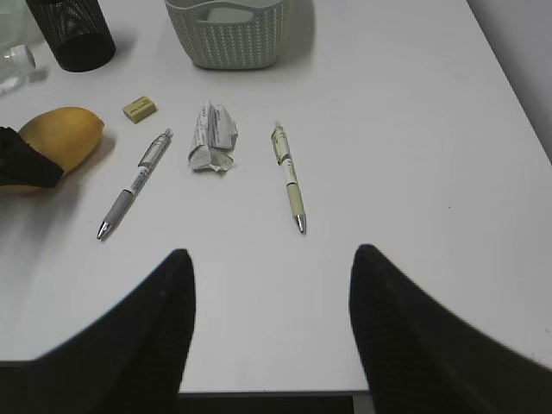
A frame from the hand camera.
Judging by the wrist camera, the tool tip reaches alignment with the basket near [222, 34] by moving up.
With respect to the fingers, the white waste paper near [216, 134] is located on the left.
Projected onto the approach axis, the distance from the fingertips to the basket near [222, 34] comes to 42.0 centimeters.
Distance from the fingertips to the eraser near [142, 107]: 42.0 centimeters.
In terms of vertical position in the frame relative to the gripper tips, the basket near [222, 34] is further up.
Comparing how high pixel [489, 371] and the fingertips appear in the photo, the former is lower.
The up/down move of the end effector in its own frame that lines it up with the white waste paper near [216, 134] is 5.6 centimeters down.
